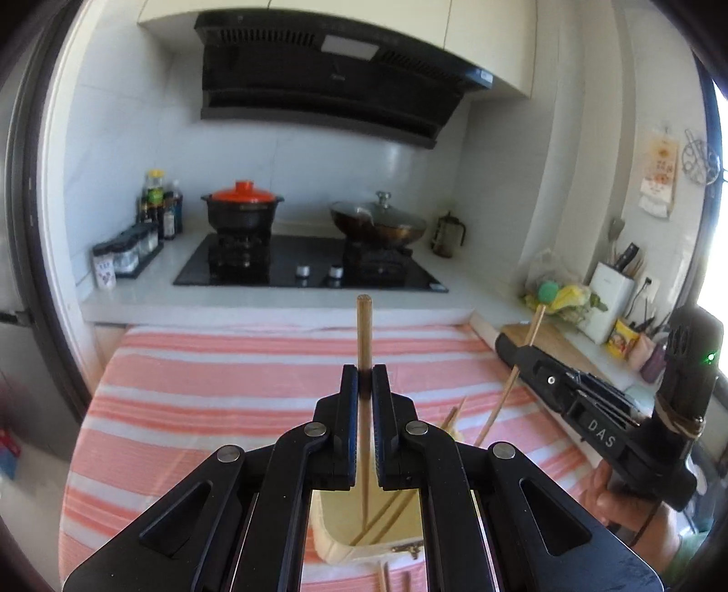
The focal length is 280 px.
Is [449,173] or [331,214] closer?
[331,214]

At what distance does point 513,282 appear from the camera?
86.7cm

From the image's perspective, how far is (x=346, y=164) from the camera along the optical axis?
100.3cm

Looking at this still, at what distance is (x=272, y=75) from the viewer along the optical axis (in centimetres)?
63.2

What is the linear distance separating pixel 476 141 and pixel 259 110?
86.5cm

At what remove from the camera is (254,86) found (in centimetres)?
64.8

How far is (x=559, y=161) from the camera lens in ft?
2.26

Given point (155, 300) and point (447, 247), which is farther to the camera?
point (447, 247)

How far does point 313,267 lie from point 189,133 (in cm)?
72.1

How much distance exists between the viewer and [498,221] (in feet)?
3.01

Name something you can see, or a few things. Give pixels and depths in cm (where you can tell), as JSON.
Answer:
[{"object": "slanted chopstick", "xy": [501, 401]}, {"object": "wooden chopstick", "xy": [364, 328]}, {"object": "lidded wok", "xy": [378, 223], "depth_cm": 73.2}, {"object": "red-lidded pot", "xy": [244, 210], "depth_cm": 67.0}, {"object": "pink striped cloth", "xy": [205, 401], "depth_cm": 38.0}, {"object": "knife block", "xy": [610, 296]}]

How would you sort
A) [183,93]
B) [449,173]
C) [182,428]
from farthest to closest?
[449,173]
[183,93]
[182,428]

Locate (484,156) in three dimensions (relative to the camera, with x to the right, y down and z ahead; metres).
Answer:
(0.496, -0.585, 0.951)

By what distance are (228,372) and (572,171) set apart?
1.19 m

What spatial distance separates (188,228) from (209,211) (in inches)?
13.81

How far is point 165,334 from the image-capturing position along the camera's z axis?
0.48 meters

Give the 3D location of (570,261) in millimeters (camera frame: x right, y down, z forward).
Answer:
(740, -141, 789)

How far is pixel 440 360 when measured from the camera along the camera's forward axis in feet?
1.97
